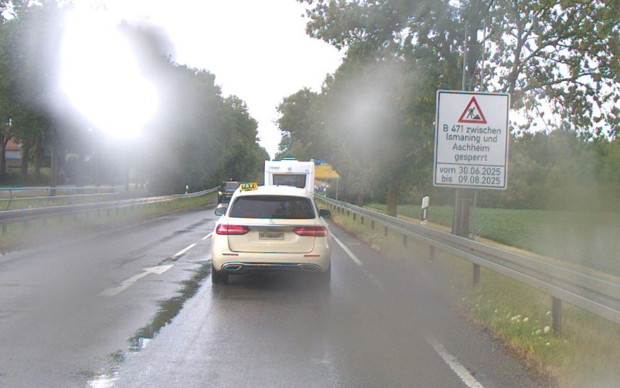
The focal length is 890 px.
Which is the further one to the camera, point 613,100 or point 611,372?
point 613,100

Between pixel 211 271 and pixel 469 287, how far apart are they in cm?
372

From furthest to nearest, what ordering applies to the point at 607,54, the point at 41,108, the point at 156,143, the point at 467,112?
the point at 156,143 → the point at 41,108 → the point at 607,54 → the point at 467,112

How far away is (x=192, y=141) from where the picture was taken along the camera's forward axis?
78248 mm

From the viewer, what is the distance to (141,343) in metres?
8.76

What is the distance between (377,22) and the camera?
28419 mm

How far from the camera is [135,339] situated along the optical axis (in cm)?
885

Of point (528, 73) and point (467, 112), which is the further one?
point (528, 73)

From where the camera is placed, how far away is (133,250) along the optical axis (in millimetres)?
20631

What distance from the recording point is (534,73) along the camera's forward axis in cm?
2715

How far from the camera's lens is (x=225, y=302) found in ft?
39.6

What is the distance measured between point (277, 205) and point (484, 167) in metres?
12.4

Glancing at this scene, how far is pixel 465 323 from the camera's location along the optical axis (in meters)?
10.1

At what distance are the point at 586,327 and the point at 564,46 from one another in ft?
67.3

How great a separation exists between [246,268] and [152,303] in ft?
5.44

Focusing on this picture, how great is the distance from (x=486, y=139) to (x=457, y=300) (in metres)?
13.1

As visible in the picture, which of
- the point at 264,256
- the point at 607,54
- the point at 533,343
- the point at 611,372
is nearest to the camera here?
the point at 611,372

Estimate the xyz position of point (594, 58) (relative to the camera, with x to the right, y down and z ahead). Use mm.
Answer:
(10109, -4581, 31542)

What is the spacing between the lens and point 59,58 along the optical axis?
54527mm

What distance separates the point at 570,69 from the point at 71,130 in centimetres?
3595

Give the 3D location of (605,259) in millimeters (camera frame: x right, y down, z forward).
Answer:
(12037, 2525, 36205)

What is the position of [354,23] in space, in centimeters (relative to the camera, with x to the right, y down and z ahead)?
(157, -579, 3167)

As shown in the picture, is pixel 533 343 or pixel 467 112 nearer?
pixel 533 343
